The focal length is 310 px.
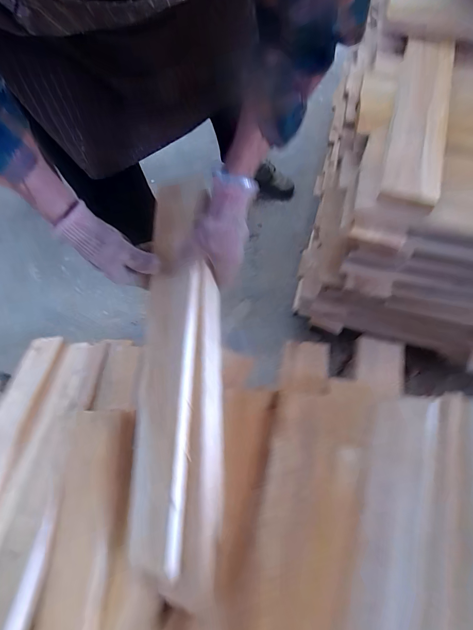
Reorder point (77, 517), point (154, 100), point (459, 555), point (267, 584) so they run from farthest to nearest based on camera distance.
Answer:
point (154, 100), point (77, 517), point (267, 584), point (459, 555)

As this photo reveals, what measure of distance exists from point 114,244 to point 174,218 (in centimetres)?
8.8

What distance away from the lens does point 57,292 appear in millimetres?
941

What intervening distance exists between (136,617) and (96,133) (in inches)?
26.81

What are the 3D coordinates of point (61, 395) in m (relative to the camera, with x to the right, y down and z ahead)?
(-0.318, 0.147, 0.573)

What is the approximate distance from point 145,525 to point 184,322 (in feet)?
0.908

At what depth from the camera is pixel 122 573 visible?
0.432 metres

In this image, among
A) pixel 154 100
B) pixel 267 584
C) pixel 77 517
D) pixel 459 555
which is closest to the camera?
pixel 459 555

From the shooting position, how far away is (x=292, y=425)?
44.6 cm

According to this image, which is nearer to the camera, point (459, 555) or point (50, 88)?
point (459, 555)

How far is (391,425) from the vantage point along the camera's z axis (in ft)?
1.364

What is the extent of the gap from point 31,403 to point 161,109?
571 mm

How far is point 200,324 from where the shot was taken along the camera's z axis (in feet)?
1.393

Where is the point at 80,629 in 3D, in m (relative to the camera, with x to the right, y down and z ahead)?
(-0.201, 0.403, 0.406)

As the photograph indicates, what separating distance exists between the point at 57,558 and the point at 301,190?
42.17 inches

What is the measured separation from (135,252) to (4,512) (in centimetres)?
44.1

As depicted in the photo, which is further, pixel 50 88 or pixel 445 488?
pixel 50 88

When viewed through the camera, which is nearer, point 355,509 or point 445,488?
point 445,488

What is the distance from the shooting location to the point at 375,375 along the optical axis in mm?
503

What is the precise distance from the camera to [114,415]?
0.505 meters

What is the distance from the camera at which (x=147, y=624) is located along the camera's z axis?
41.6 centimetres

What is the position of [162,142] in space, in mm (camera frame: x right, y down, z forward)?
(-131, -302, 553)

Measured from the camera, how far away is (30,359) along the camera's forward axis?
25.96 inches
